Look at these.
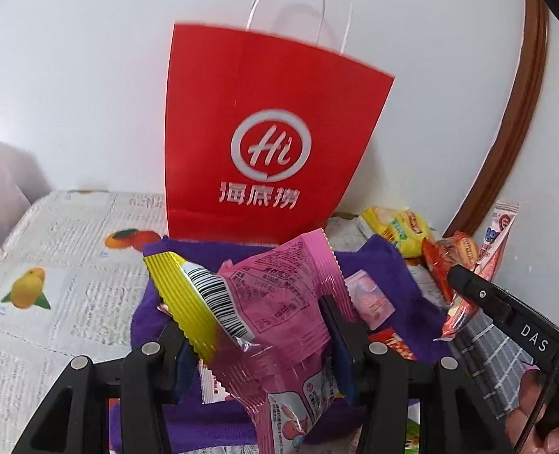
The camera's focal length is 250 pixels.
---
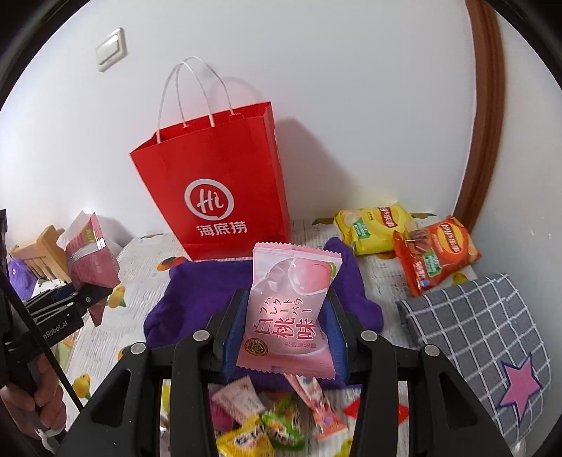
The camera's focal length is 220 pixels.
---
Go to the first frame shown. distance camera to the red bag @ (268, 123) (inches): 9.3
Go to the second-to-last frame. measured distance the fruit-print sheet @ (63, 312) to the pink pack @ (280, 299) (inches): 10.2
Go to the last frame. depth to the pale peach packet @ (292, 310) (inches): 3.8
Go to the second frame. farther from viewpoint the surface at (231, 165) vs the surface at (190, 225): surface at (190, 225)
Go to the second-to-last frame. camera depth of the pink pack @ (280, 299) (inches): 3.6
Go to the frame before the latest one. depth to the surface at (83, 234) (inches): 11.0
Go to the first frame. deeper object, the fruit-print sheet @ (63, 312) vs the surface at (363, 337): fruit-print sheet @ (63, 312)
